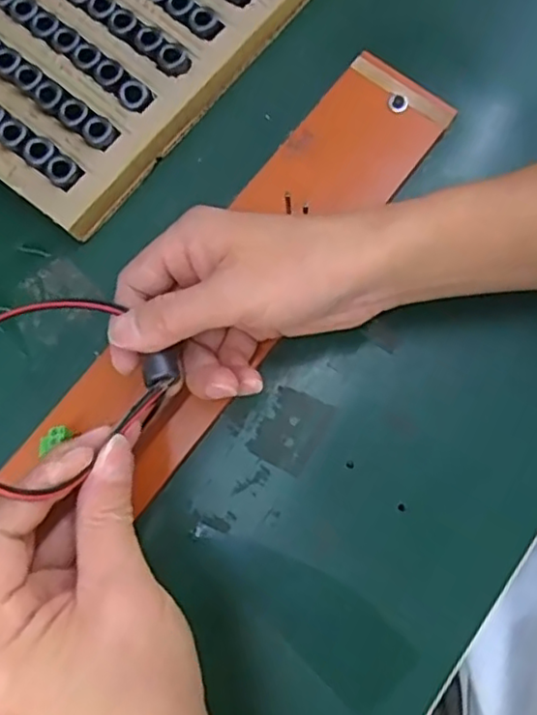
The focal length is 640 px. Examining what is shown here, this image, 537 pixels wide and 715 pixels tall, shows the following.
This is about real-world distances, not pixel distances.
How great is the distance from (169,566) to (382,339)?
16.6cm

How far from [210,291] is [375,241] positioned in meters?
0.078

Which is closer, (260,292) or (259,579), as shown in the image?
(260,292)

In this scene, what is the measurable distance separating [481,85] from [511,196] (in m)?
0.152

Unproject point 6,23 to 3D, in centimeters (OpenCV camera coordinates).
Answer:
(-15.8, -20.3, 37.5)

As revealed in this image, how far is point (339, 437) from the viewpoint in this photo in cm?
36.2

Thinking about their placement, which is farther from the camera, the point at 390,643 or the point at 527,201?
the point at 390,643

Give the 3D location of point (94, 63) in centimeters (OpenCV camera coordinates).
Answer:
(-10.2, -17.4, 36.5)

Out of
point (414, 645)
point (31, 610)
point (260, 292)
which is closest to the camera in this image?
point (31, 610)

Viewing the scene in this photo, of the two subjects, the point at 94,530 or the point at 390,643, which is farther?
the point at 390,643

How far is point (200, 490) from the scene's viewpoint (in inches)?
14.10

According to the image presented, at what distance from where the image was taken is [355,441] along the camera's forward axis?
1.186ft

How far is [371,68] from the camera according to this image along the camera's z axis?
0.383 metres

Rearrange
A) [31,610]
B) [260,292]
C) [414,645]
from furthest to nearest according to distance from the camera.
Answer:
[414,645] > [260,292] > [31,610]

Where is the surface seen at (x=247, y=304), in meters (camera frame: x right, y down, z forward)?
(-0.009, -0.024, 0.288)

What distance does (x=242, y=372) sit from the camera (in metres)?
0.312

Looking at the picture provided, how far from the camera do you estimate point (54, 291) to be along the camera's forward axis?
379mm

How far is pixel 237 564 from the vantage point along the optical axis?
35.4 centimetres

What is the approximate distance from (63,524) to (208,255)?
0.431ft

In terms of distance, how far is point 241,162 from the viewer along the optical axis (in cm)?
39.4

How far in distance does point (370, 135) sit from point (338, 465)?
196 mm

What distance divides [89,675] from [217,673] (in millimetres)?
115

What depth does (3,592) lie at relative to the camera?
0.245m
